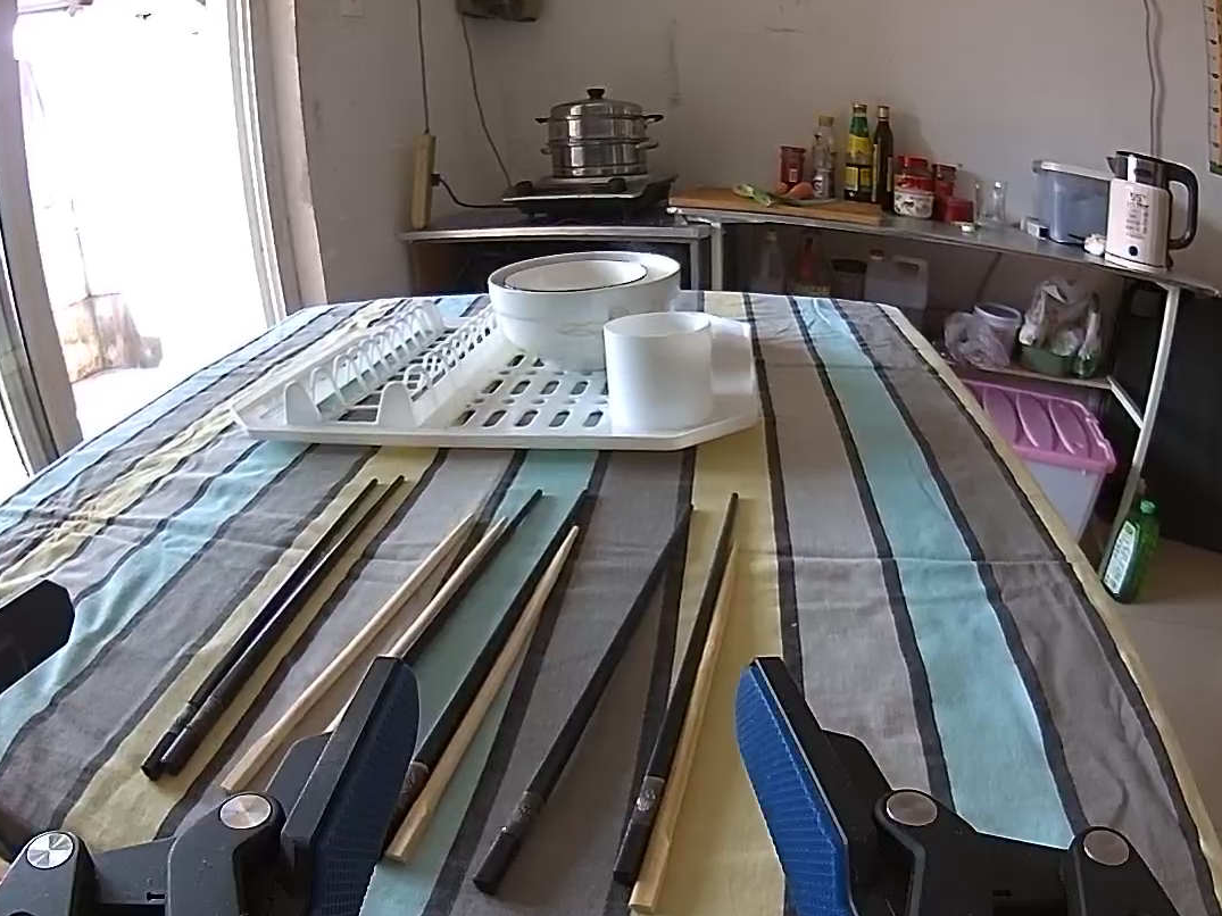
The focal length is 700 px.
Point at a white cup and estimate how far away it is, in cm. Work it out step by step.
Location: (662, 389)
Edges: (606, 375), (710, 369)
Apparent span = √((710 − 606)² + (375 − 369)²) = 104 px
Physical span ≈ 6.4 cm
Depth = focal length × physical span / apparent span = 700 × 6.4 / 104 = 43.1 cm
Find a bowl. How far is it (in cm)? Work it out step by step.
Location: (554, 301)
Edges: (498, 319), (672, 303)
Apparent span = √((672 − 498)² + (319 − 303)²) = 175 px
Physical span ≈ 13.1 cm
Depth = focal length × physical span / apparent span = 700 × 13.1 / 175 = 52.4 cm
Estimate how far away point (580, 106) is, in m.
1.416
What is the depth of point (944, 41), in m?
1.254
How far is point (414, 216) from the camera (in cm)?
154.5
